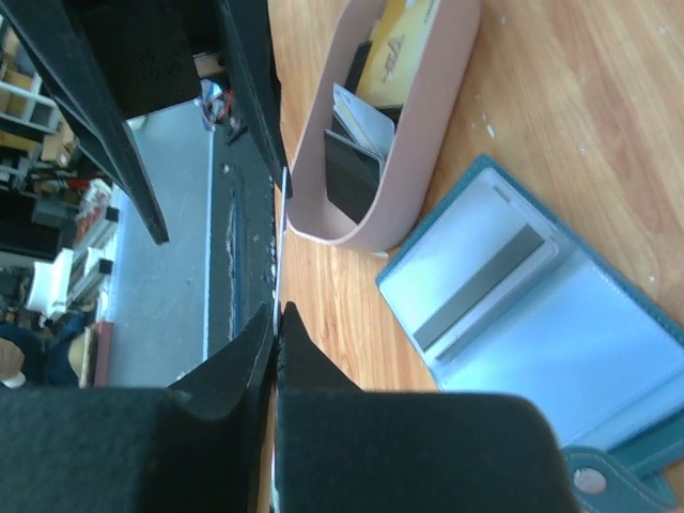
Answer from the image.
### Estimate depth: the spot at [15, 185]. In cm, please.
Depth: 433.6 centimeters.

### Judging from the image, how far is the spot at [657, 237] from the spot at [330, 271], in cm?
Approximately 20.4 centimeters.

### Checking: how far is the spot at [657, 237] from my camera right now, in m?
That's 0.199 meters.

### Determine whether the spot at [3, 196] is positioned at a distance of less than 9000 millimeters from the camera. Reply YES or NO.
YES.

